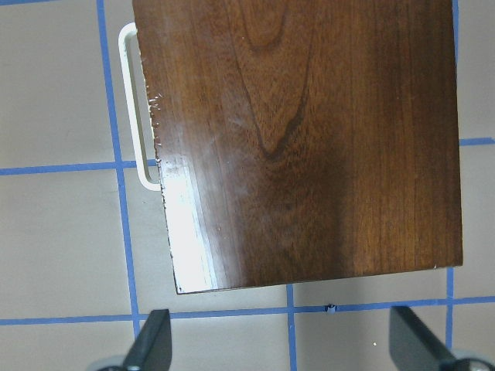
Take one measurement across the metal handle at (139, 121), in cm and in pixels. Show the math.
Actual size: about 16.3 cm
Edges: (125, 26), (150, 189)
Size in the image = sqrt((150 - 125)^2 + (189 - 26)^2) = 165 px
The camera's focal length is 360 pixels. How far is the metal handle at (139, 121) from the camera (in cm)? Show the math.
Depth = focal length * actual size / size in the image = 360 * 16.3 / 165 = 35.6 cm
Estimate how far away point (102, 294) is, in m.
0.558
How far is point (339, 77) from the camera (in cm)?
29.7
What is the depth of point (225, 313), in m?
0.556
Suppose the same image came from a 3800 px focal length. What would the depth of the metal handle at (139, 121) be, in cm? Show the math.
Depth = focal length * actual size / size in the image = 3800 * 16.3 / 165 = 375.4 cm
